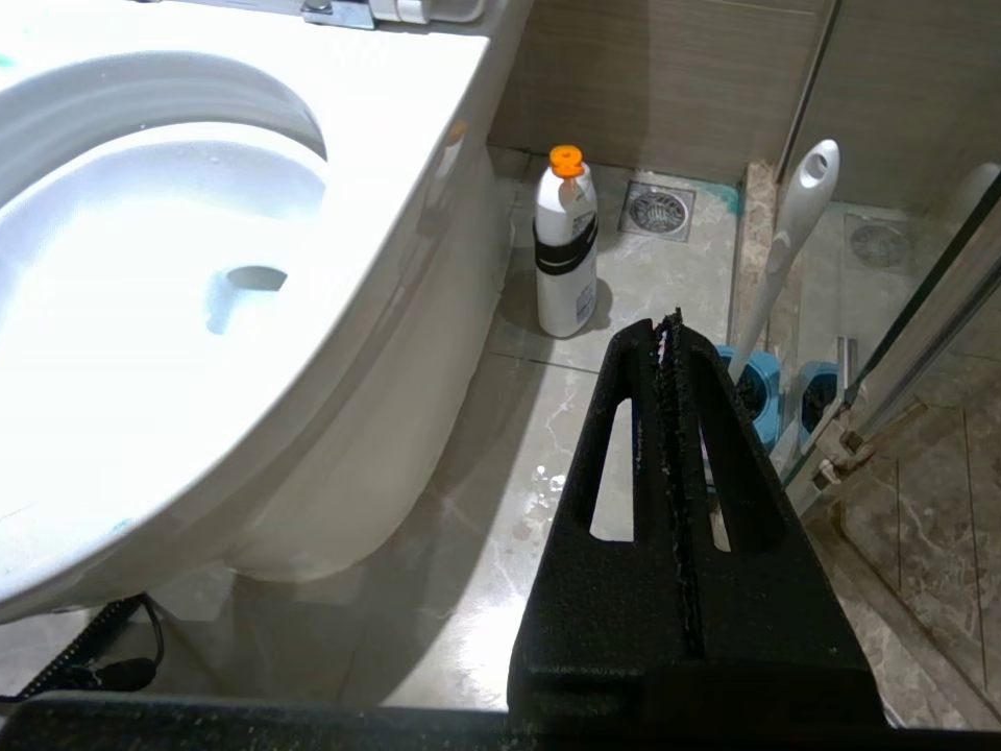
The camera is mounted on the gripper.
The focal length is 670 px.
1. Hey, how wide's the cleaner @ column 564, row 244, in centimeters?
I'd say 6.9 centimeters.
